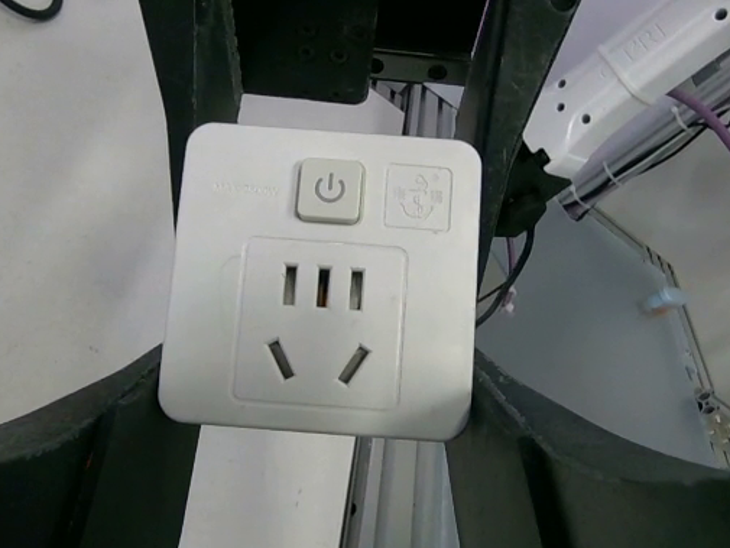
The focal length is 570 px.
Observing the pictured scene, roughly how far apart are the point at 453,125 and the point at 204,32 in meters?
0.662

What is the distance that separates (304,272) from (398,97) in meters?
0.669

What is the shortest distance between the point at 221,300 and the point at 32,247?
0.277m

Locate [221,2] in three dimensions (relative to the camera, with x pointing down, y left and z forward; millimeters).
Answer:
(-68, 36, 141)

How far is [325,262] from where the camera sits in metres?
0.106

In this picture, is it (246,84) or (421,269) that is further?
(246,84)

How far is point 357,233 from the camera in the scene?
0.108 m

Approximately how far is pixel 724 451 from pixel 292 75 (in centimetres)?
78.1

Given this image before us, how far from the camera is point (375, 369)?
0.104m

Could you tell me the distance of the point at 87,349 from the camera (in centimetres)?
31.2

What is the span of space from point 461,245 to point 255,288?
4.0cm

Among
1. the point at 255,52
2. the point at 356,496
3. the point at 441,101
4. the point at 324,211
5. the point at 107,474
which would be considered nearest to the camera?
the point at 107,474

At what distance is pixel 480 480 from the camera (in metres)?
0.103

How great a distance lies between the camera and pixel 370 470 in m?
0.386

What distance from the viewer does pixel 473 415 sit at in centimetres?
10.8

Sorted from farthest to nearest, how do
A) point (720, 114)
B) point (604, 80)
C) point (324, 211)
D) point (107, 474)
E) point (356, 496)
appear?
point (720, 114)
point (604, 80)
point (356, 496)
point (324, 211)
point (107, 474)

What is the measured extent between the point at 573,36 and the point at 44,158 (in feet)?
2.005

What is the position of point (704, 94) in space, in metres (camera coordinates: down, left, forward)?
(-0.206, -0.391, 0.658)

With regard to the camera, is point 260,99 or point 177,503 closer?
point 177,503

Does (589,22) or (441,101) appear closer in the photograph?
(589,22)

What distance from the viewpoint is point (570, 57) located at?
71.2cm

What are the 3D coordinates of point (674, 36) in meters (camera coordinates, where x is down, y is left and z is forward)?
(-0.161, -0.210, 0.387)

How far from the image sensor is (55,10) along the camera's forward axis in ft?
1.398
